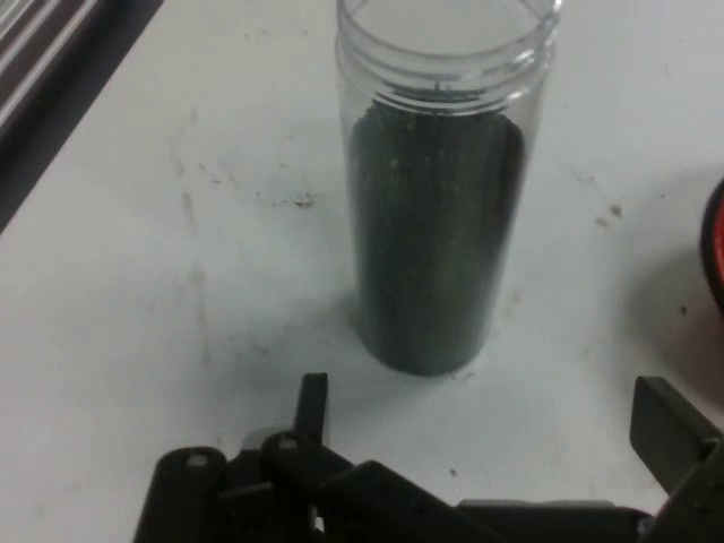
Operator: So how far away from us is the jar in this picture? It may not be in the frame, in which case answer 'N/A'.
Robot: 21.3 cm
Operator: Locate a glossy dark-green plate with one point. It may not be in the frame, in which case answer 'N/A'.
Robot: N/A
